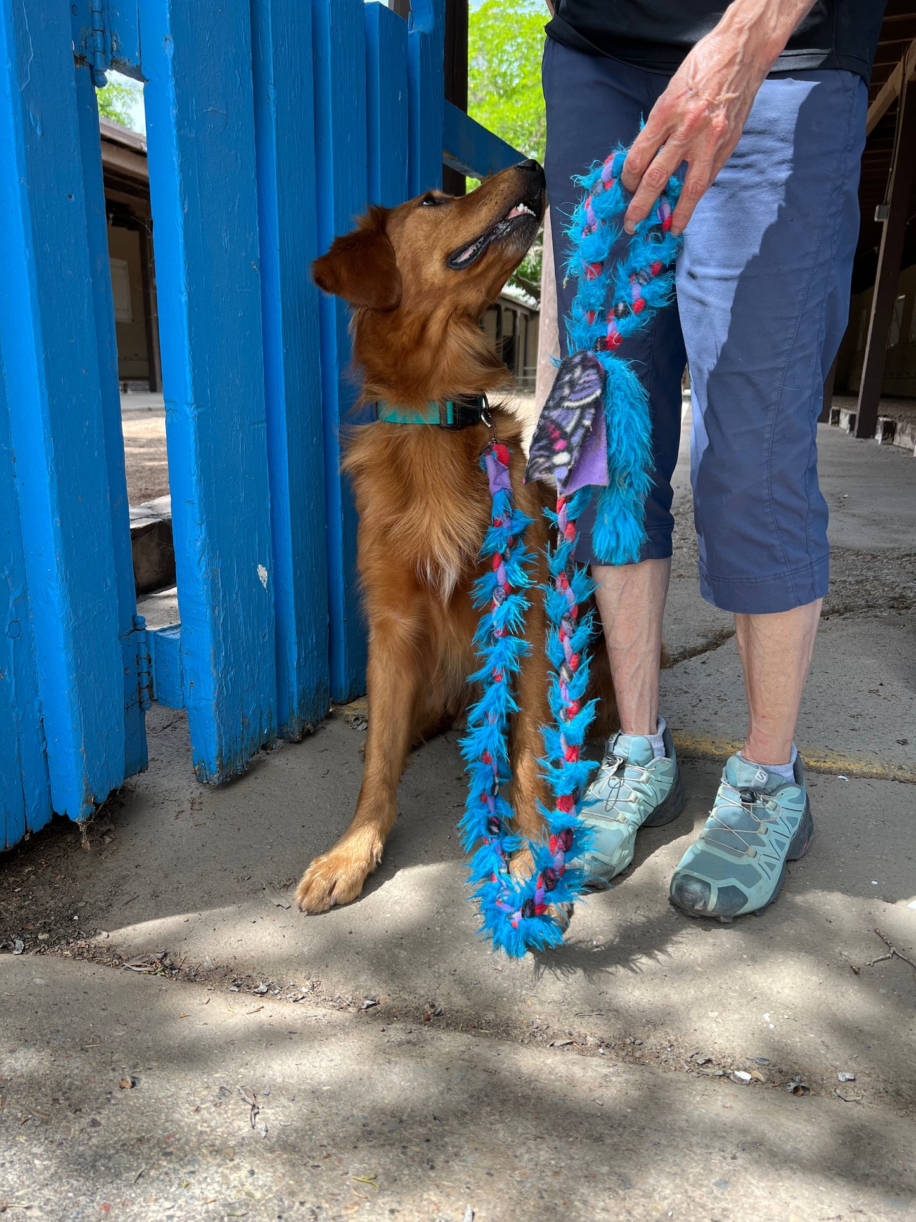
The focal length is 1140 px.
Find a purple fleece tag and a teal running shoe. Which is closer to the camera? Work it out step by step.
Purple fleece tag: at (572, 427), depth: about 109.1 cm
Teal running shoe: at (745, 843), depth: about 126.1 cm
Compare the depths: 109.1 < 126.1
Closer to the camera: purple fleece tag
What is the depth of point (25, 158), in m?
1.160
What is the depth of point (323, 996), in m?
1.130
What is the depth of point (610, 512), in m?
1.143
